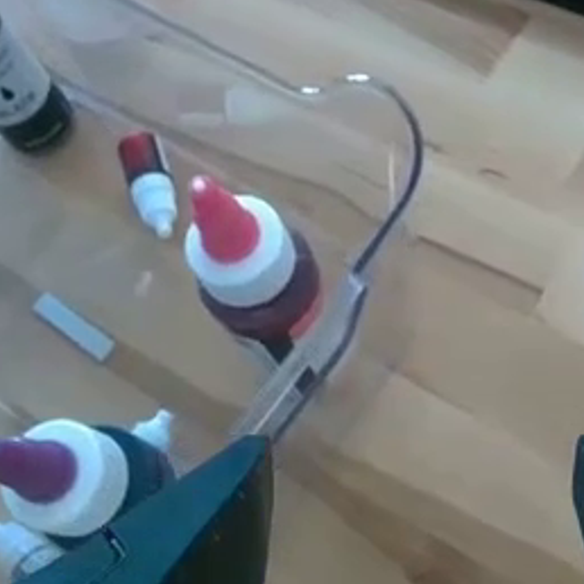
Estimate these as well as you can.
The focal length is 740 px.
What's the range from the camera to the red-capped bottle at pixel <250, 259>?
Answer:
7.3 inches
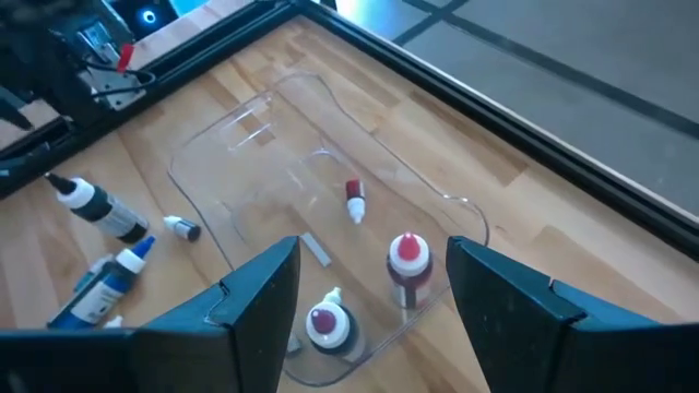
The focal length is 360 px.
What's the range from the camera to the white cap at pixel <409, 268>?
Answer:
9.5 inches
